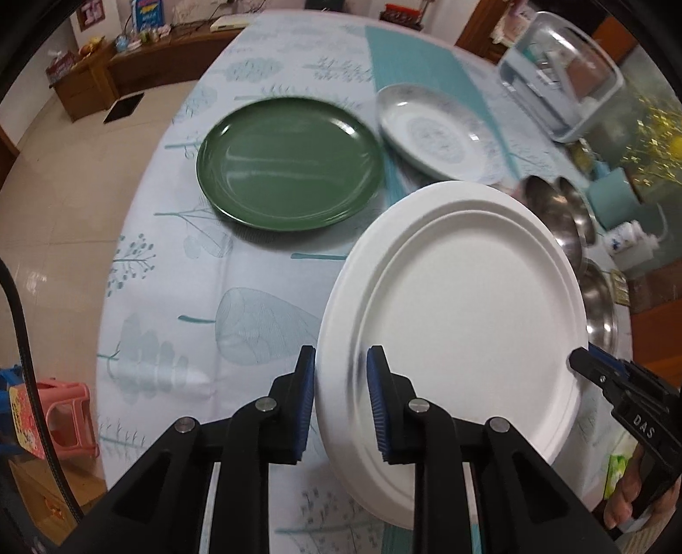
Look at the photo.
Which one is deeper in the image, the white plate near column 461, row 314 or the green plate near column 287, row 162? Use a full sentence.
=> Comparing the green plate near column 287, row 162 with the white plate near column 461, row 314, the object at greater depth is the green plate.
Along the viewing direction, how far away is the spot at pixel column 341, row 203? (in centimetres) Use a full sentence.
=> The image puts the spot at pixel column 341, row 203 at a depth of 22.6 centimeters.
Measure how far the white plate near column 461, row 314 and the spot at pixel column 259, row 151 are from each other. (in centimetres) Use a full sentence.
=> Going straight from the white plate near column 461, row 314 to the spot at pixel column 259, row 151 covers 22.4 centimeters.
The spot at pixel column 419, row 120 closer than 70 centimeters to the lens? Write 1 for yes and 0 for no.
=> 1
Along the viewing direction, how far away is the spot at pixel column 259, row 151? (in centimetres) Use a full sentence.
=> Relative to the camera, the spot at pixel column 259, row 151 sits at a depth of 23.1 centimeters.
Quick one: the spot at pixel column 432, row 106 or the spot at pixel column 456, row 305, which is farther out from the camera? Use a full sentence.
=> When the spot at pixel column 456, row 305 and the spot at pixel column 432, row 106 are compared by camera distance, the farther is the spot at pixel column 432, row 106.
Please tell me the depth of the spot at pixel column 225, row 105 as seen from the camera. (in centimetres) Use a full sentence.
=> The spot at pixel column 225, row 105 appears at a camera distance of 26.0 centimeters.
